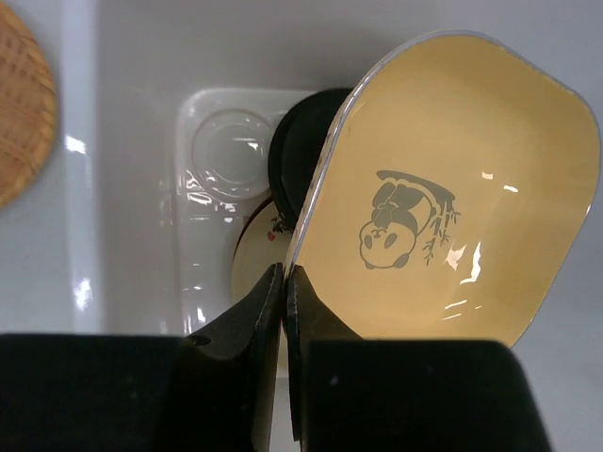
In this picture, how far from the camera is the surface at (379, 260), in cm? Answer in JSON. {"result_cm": 21.0}
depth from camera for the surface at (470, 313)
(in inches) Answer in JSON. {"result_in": 9.3}
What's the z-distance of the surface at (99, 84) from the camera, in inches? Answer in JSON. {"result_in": 11.4}
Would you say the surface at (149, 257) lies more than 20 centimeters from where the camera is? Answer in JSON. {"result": true}
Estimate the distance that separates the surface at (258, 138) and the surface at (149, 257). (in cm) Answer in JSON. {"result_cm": 13.2}
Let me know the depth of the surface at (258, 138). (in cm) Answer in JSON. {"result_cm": 29.7}
